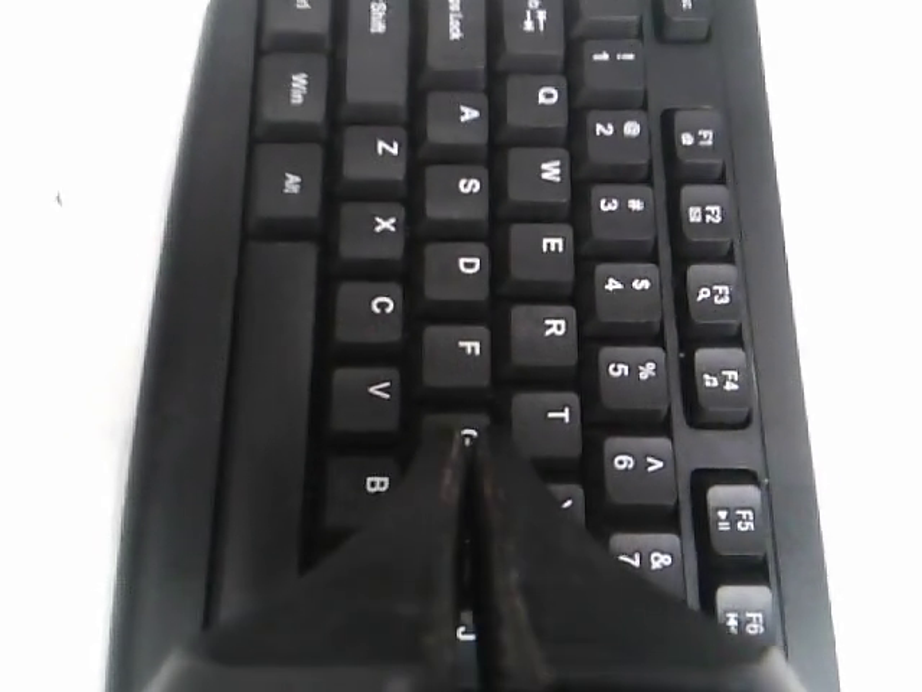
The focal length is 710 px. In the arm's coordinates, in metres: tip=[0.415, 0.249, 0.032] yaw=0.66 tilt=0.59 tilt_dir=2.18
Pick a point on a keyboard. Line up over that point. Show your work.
Keyboard: pixel (466, 215)
Where the gripper would land: (460, 510)
Gap right in the picture ~ 0.000 m
Gap up in the picture ~ 0.065 m
Picture right, in the arm's axes = (cos(yaw), sin(yaw)) = (cos(0.66), sin(0.66)) = (0.790, 0.613)
Picture up, in the arm's axes = (-sin(yaw), cos(yaw)) = (-0.613, 0.790)
Move = gap right * picture right + gap up * picture up = 0.000 * (0.790, 0.613) + 0.065 * (-0.613, 0.790) = (-0.040, 0.051) m
Target = tip + move = (0.415, 0.249) + (-0.040, 0.051) = (0.375, 0.300) m
Length of the move = sqrt((-0.040)**2 + 0.051**2) = 0.065 m
Lined up before moving (within 0.02 m)? 0.065 >= 0.02, so no
